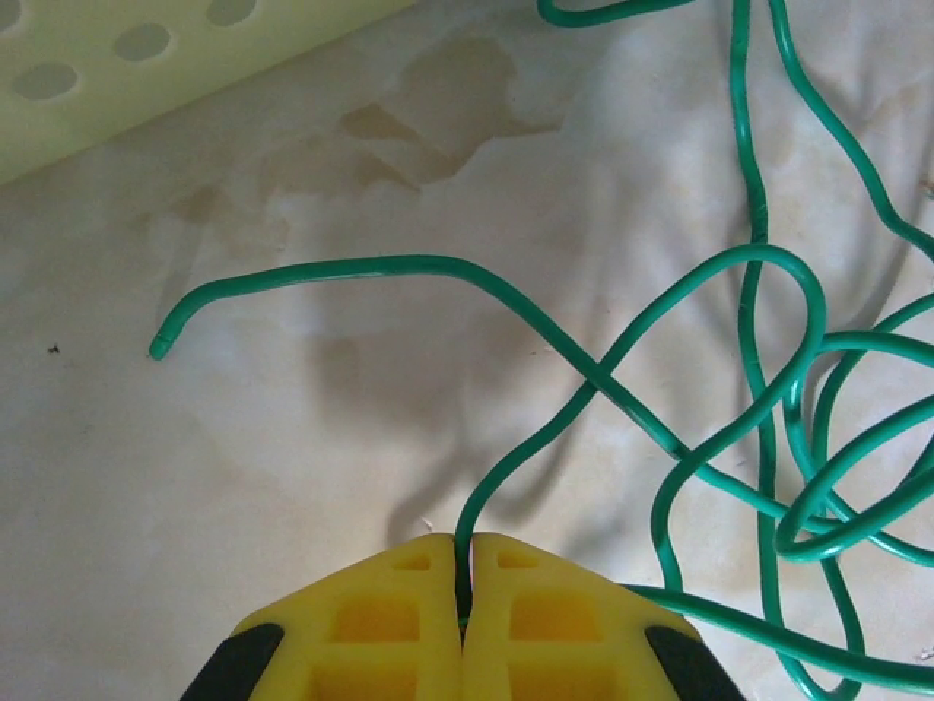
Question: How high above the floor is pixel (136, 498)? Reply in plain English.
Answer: Measured up from the floor, pixel (136, 498) is at 0.0 cm.

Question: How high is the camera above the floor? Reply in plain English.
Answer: The camera is 11.1 cm above the floor.

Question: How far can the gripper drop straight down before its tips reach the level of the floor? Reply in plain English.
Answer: To bring its tips level with the floor, the hand must descend 1.5 cm.

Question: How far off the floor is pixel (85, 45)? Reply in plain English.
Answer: Pixel (85, 45) is 2.8 cm above the floor.

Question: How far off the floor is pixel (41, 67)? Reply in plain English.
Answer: Pixel (41, 67) is 2.7 cm above the floor.

